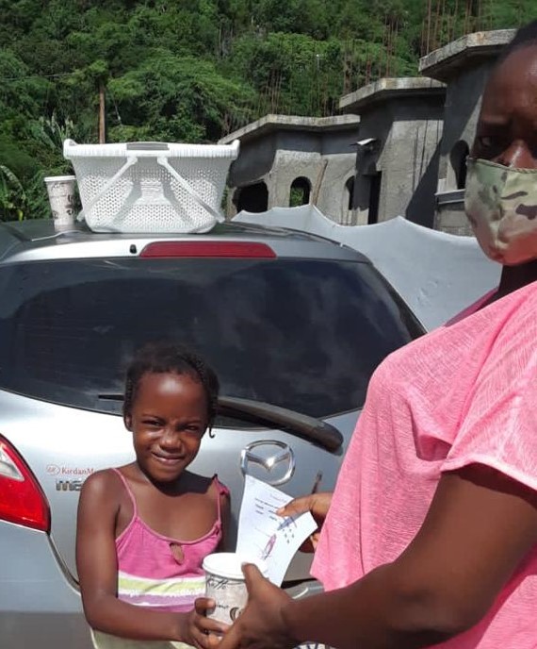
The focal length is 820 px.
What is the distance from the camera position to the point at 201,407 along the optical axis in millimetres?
2090

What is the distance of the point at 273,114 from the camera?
15.7m

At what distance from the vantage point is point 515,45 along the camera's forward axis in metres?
1.16

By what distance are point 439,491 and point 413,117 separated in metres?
11.6

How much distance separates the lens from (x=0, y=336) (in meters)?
2.46

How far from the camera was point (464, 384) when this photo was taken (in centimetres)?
106

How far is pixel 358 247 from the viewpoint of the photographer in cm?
657

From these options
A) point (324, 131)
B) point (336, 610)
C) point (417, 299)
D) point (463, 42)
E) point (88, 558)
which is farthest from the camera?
point (324, 131)

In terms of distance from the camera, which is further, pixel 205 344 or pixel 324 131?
pixel 324 131

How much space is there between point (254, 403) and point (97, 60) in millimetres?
44299

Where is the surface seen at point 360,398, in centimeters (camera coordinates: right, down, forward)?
(29, 23, 258)

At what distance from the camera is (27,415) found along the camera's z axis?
2256 millimetres

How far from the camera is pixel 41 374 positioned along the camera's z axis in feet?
7.82

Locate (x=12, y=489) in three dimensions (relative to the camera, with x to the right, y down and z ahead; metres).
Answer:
(-0.68, 0.44, 2.18)

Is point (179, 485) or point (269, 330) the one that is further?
point (269, 330)

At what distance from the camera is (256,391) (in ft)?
8.18

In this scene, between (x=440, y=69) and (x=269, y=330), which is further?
(x=440, y=69)

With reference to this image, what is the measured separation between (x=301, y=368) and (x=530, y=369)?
1648mm

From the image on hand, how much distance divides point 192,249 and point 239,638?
64.5 inches

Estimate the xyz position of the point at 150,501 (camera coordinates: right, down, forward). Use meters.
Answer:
(-0.30, 0.45, 2.07)

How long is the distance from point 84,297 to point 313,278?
0.79 metres

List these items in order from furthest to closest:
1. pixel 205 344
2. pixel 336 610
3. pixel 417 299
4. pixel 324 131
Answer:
pixel 324 131 → pixel 417 299 → pixel 205 344 → pixel 336 610

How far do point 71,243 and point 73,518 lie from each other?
0.92 m
